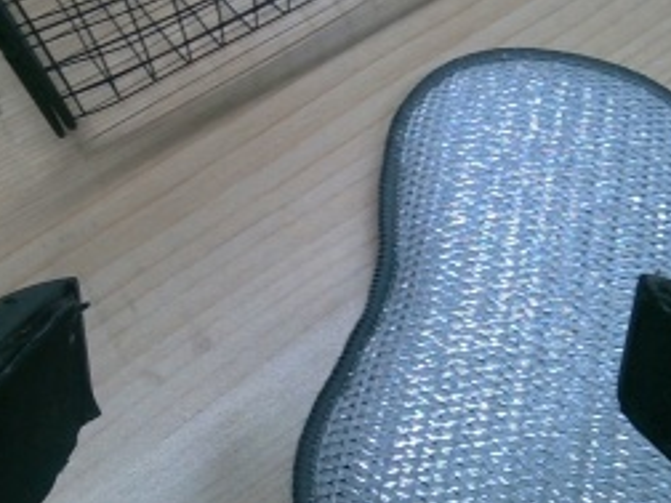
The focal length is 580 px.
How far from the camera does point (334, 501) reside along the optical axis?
0.136 m

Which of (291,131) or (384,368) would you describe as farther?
(291,131)

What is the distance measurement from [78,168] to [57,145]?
0.013 meters

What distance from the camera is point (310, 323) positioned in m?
0.164

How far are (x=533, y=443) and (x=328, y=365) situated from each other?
0.054 m

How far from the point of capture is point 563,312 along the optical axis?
152 millimetres

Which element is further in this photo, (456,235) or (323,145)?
(323,145)

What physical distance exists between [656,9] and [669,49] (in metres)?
0.018

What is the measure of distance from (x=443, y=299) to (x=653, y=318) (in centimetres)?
7.1

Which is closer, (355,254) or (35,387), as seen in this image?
(35,387)

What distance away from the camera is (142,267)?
171mm

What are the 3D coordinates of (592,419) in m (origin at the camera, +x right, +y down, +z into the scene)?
(0.061, 0.040, 0.141)

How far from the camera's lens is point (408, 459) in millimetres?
137

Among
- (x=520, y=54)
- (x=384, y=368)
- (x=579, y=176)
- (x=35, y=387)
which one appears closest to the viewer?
(x=35, y=387)

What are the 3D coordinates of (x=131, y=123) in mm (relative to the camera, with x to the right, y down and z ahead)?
(-69, -43, 193)

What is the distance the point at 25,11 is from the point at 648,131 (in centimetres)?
21.7

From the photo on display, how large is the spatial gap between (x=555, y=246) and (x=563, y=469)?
0.057m

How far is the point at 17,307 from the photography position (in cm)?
7.4

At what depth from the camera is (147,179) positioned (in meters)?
0.184

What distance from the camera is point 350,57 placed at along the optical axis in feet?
0.670

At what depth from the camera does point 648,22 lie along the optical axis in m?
0.210

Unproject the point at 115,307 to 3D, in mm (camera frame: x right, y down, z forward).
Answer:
(-65, 16, 166)

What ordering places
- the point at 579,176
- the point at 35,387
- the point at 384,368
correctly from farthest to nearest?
the point at 579,176 > the point at 384,368 > the point at 35,387
